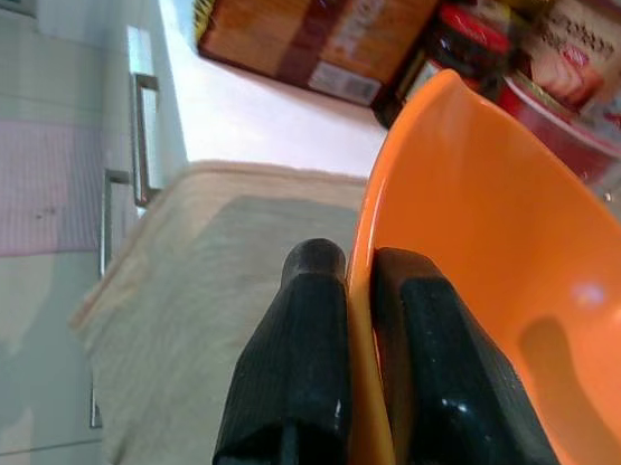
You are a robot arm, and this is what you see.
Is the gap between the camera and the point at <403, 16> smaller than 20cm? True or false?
False.
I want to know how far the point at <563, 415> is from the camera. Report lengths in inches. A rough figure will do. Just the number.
8
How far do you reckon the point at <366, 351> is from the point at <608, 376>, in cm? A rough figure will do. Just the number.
19
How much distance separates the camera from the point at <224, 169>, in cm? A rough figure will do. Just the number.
28
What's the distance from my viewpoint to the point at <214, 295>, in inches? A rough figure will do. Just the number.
8
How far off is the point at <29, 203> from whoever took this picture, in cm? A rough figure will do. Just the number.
117
